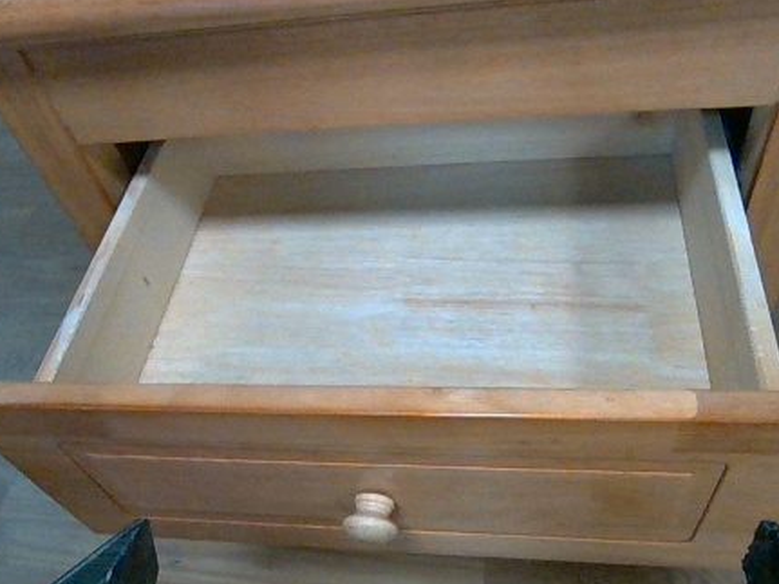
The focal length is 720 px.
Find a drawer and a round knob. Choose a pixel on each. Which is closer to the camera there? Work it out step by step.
Drawer: pixel (412, 409), depth ~ 28.3 cm
Round knob: pixel (373, 516), depth ~ 33.6 cm
Compare the depths: 28.3 < 33.6
Closer to the camera: drawer
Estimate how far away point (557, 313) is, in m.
0.434
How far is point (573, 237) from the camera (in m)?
0.469
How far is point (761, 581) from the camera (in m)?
0.096
